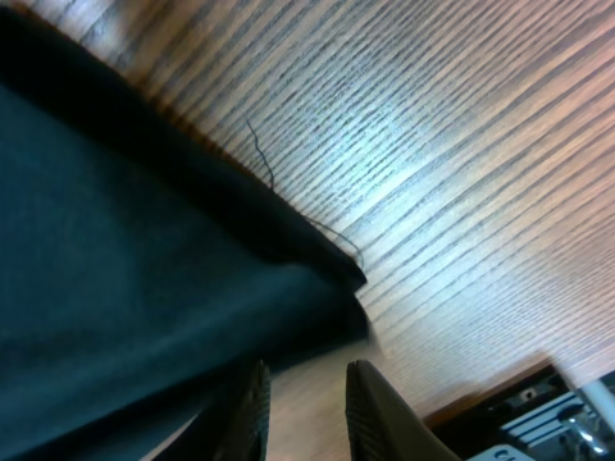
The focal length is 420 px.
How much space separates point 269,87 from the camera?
0.12 m

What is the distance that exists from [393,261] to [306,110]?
82 millimetres

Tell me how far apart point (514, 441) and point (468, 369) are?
0.247 ft

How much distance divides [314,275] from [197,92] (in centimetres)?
8.8

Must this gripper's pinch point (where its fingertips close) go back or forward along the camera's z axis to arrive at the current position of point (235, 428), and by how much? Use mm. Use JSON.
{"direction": "back", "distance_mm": 33}

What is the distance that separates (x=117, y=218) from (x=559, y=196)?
0.18m

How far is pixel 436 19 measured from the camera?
12.1 centimetres

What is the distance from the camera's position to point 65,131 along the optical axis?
0.389 ft

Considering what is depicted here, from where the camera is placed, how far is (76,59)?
10.9cm

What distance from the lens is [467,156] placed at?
155mm

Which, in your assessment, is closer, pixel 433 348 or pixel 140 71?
pixel 140 71

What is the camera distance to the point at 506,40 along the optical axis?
0.13m

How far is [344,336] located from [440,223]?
7.7 cm

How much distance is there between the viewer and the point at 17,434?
205 mm

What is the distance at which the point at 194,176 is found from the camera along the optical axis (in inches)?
5.39

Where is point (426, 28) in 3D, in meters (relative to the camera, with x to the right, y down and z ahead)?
(0.035, -0.060, 0.122)

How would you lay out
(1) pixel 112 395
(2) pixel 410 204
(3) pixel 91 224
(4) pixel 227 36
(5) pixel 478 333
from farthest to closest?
(5) pixel 478 333 > (1) pixel 112 395 > (2) pixel 410 204 > (3) pixel 91 224 > (4) pixel 227 36

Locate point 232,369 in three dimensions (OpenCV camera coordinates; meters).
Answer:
(-0.037, 0.069, 0.206)

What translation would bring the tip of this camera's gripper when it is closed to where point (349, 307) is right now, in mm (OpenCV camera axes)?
(20, 2, 102)

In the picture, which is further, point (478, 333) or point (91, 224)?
point (478, 333)

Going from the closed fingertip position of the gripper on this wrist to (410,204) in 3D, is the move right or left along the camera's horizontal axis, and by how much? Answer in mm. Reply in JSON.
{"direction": "right", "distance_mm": 41}

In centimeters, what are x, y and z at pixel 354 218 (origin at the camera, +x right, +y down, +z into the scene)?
(1.8, -0.5, 16.3)

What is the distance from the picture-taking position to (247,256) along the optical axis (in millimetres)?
162

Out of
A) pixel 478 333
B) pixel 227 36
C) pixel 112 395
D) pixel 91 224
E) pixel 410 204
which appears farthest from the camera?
pixel 478 333

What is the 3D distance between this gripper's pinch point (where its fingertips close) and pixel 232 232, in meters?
0.07

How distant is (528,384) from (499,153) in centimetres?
19.4

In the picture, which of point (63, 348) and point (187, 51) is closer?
point (187, 51)
